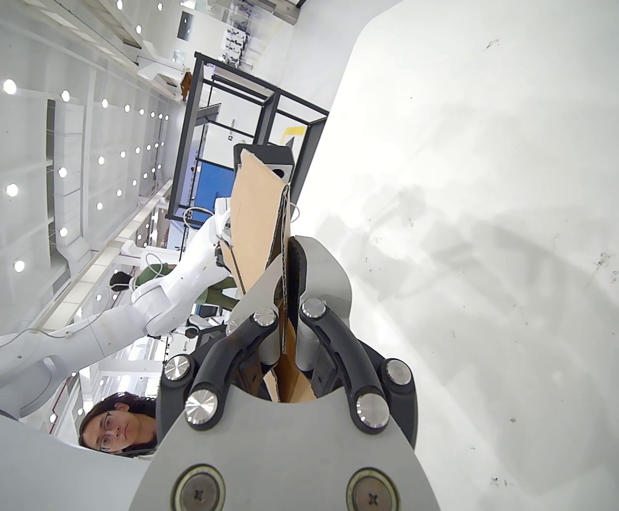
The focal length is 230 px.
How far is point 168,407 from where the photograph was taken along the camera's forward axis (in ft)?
0.208

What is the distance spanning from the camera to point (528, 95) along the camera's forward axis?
19.2cm

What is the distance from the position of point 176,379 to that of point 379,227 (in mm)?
337

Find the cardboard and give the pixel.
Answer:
(253, 217)

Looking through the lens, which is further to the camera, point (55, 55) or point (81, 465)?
point (55, 55)

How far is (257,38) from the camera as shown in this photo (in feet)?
12.915

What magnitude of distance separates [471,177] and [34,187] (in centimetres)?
500.2

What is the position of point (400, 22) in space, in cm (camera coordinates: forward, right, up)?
(37.3, 18.8, 39.5)

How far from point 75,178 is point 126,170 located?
4.469 feet

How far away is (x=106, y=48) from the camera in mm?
3483

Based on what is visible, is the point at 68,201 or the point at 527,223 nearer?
the point at 527,223

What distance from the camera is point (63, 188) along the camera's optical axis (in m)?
3.694

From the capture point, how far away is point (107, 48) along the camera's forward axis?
11.429ft

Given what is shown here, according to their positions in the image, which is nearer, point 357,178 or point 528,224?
point 528,224

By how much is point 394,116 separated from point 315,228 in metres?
0.273

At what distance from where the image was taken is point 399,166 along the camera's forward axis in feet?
1.098

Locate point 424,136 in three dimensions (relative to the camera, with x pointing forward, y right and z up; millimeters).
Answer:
(300, 175, 150)

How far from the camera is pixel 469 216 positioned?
0.768 feet
